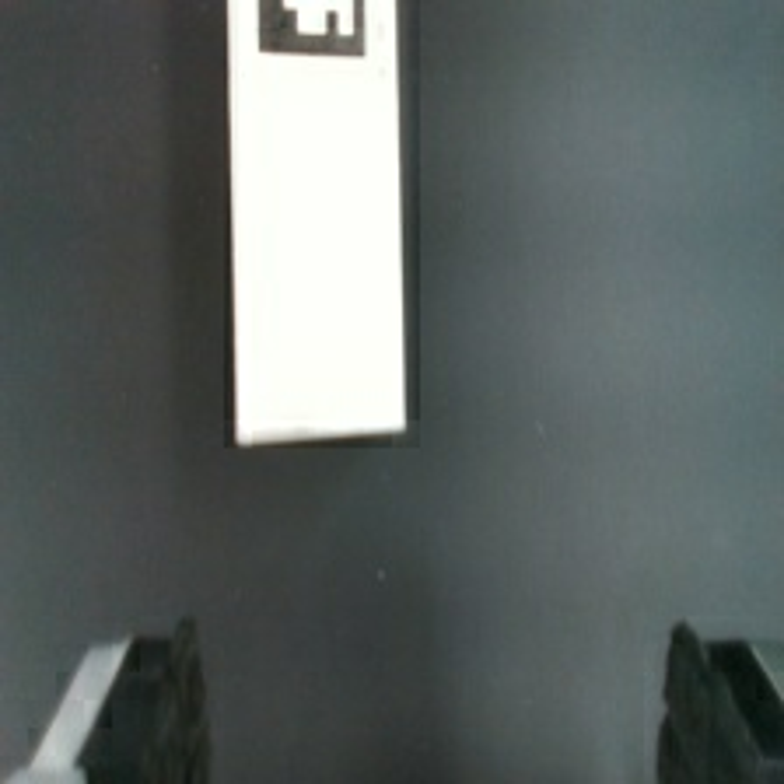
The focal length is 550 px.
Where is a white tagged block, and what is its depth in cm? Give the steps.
Position in the image: (323, 229)
Opposite edges: (233, 224), (401, 221)
Span in pixels = sqrt((401 - 233)**2 + (224 - 221)**2) = 168 px
Actual span ~ 3.0 cm
Distance from the camera = focal length * actual span / span in pixels = 550 * 3.0 / 168 = 9.8 cm
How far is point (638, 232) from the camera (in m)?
0.142
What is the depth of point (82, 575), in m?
0.122
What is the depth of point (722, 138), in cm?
14.6
